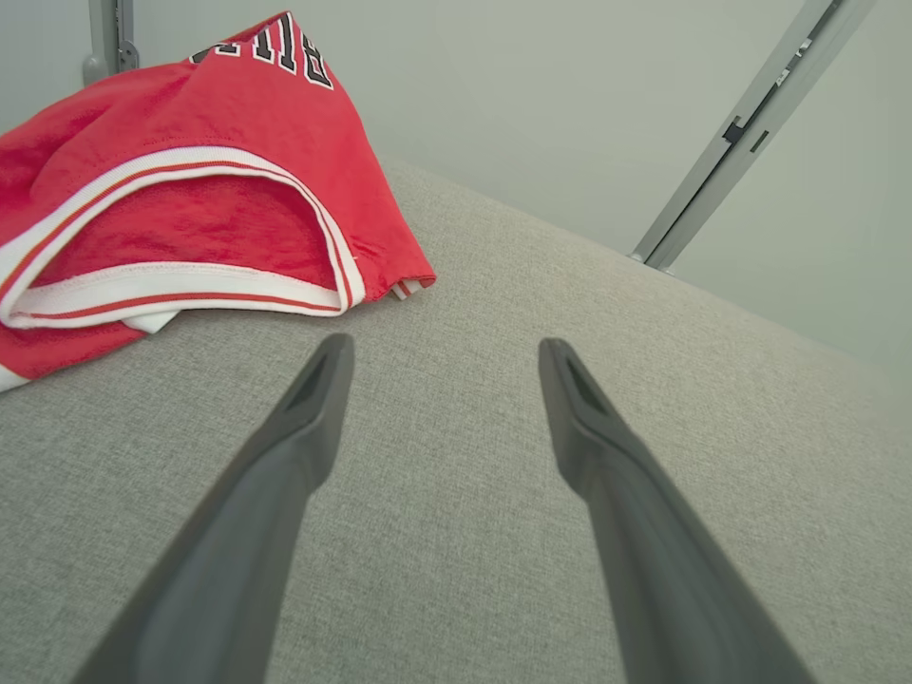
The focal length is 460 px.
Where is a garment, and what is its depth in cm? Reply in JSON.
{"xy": [185, 193], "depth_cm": 22.2}
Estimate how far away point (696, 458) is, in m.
0.273
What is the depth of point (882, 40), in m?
0.590
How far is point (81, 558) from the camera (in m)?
0.155
